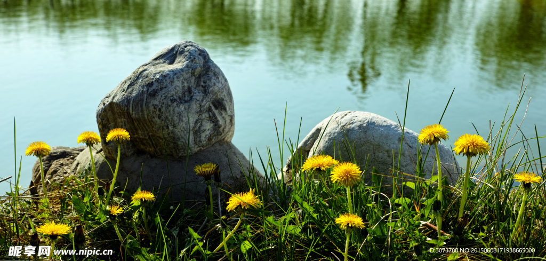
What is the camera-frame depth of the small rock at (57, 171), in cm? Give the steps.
Edges: (31, 187), (83, 145)
Physical size across the line of sight ≈ 12.6 cm
Size in the image = √((83 − 31)² + (187 − 145)²) = 67 px
Focal length ≈ 880 px
Distance = focal length × physical size / size in the image = 880 × 12.6 / 67 = 165.5 cm
